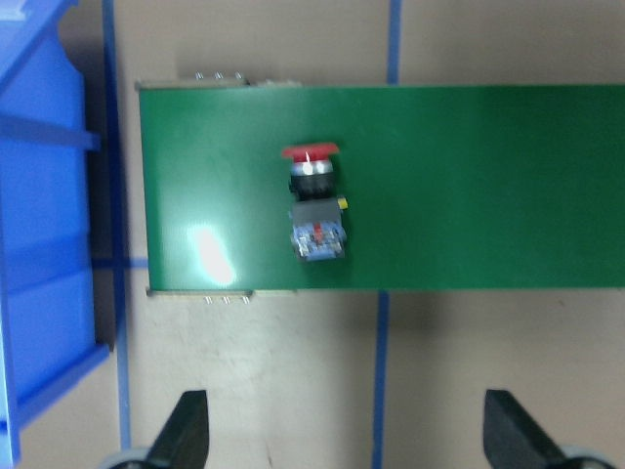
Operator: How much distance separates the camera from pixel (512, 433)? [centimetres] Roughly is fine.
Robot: Around 12 cm
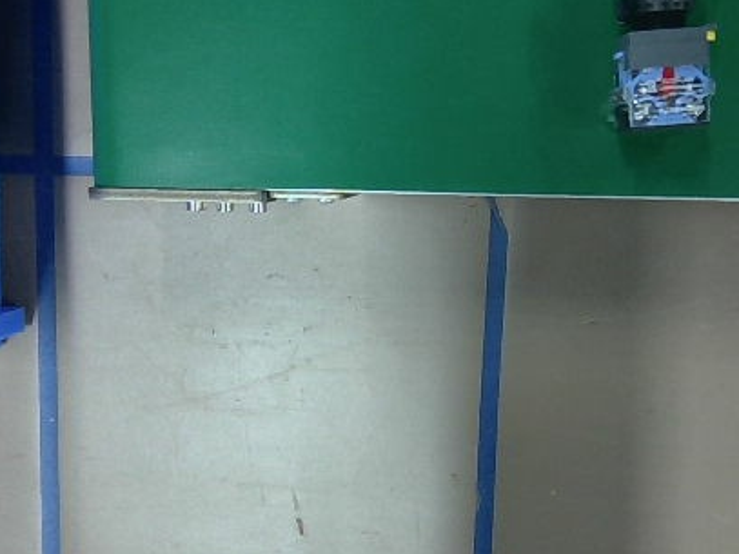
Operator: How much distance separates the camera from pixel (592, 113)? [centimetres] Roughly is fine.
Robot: Around 36 cm
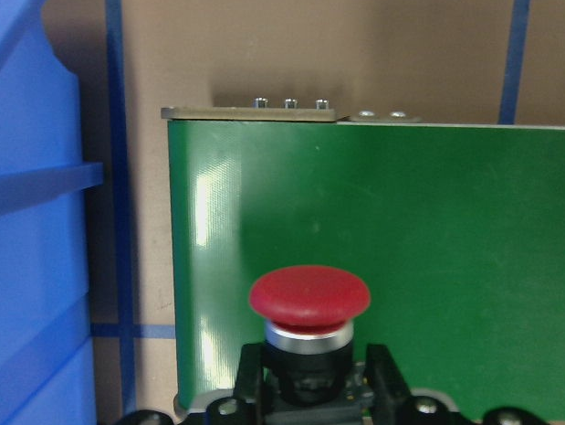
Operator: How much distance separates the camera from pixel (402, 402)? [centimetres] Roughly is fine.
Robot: Around 12 cm
